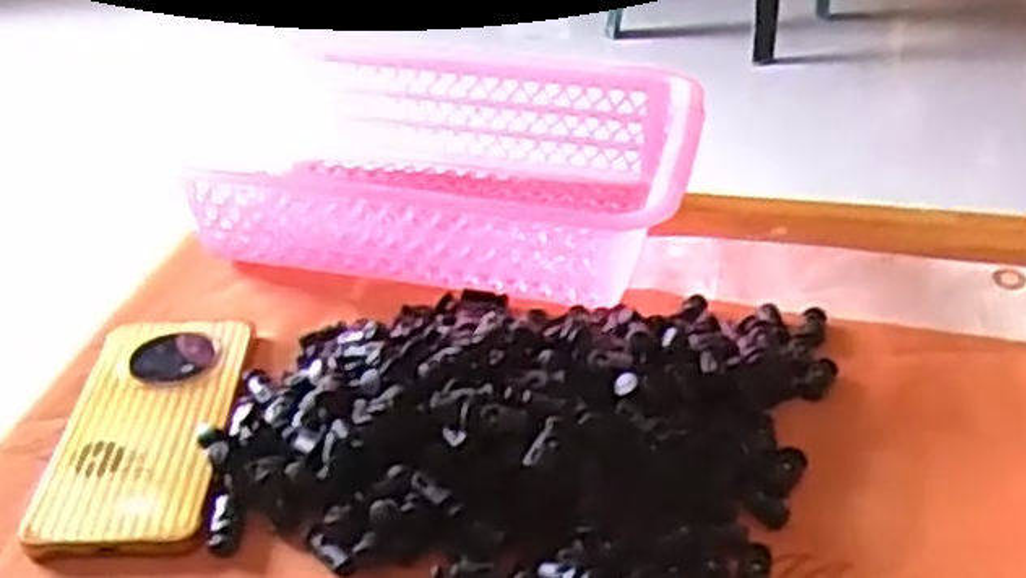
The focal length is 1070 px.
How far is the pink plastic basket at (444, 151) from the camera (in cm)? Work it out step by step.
Edges: (187, 141), (684, 197)
Actual span across the view ≈ 31.8 cm
Span in the image = √((684 − 187)² + (197 − 141)²) = 500 px
Distance = focal length × actual span / span in the image = 1070 × 31.8 / 500 = 68.1 cm
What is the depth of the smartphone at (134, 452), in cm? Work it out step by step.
Edges: (248, 324), (30, 554)
Actual span across the view ≈ 15.4 cm
Span in the image = √((248 − 30)² + (554 − 324)²) = 317 px
Distance = focal length × actual span / span in the image = 1070 × 15.4 / 317 = 52.0 cm
